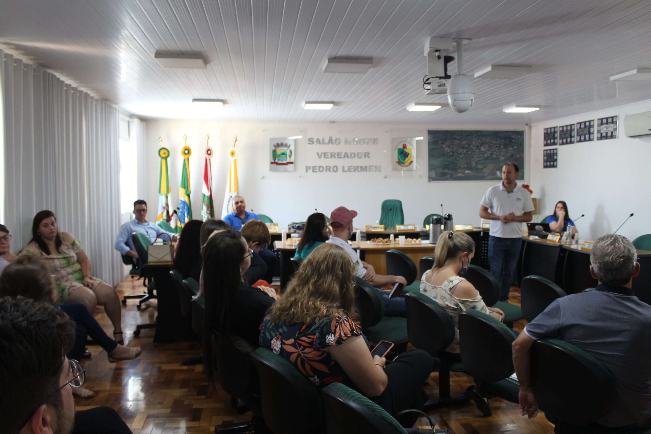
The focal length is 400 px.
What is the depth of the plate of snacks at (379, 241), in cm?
530.5
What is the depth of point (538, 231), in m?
6.19
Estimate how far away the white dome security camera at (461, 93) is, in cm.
362.5
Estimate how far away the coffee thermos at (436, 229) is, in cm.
515.2
